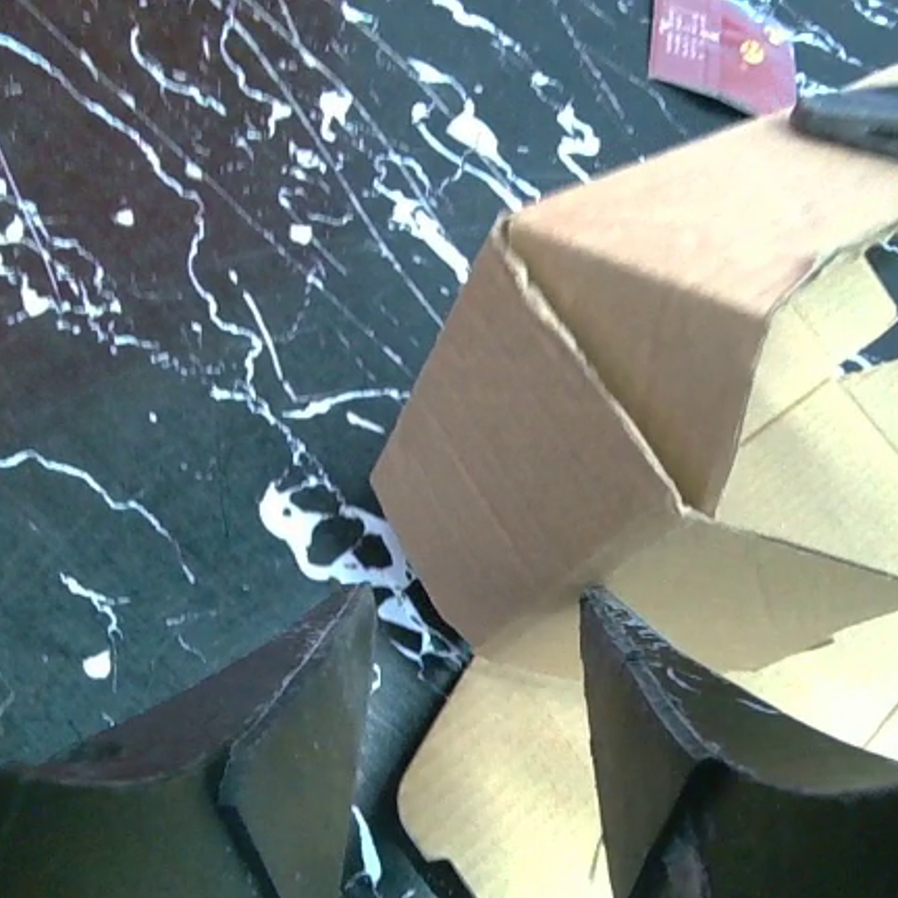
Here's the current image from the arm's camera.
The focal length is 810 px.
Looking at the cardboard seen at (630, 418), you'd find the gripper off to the left in this shot.
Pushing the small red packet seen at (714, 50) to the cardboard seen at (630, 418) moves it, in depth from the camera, closer
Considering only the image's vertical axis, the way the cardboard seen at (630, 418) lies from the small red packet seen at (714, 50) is down.
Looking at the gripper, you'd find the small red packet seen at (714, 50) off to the right in this shot.
